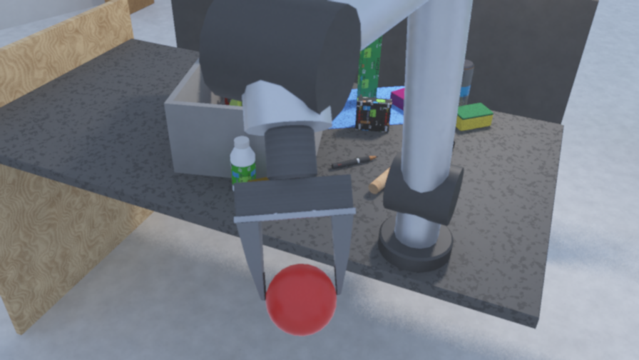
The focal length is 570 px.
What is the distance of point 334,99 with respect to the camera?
20.09 inches

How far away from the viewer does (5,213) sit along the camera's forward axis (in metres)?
1.571

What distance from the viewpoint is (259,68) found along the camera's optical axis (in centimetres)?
47.7

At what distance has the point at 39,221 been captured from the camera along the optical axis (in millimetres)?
1696

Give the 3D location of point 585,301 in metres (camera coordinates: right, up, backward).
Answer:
(0.898, -0.410, -1.910)

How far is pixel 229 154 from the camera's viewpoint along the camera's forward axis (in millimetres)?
1201

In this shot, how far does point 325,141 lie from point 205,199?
13.63 inches

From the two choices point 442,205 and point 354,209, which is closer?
point 354,209

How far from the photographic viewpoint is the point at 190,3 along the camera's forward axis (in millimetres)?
2033

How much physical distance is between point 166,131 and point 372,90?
0.543 meters

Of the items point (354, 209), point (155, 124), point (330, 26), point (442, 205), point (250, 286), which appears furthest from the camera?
point (250, 286)

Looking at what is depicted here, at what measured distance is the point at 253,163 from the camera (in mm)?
1161

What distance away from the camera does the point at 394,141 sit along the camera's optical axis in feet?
4.525

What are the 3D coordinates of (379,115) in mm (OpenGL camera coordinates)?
(148, 158, -1387)

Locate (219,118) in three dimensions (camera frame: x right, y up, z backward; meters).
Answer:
(-0.204, 0.124, -1.154)

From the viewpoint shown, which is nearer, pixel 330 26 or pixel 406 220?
pixel 330 26

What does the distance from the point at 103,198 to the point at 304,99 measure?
1.643 meters

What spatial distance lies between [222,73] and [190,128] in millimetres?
703

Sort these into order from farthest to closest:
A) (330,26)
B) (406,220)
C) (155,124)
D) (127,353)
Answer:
1. (127,353)
2. (155,124)
3. (406,220)
4. (330,26)

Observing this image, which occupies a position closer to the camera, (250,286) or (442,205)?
(442,205)

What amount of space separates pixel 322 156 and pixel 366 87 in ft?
0.940

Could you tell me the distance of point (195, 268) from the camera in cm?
199.7

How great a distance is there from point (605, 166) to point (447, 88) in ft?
7.037
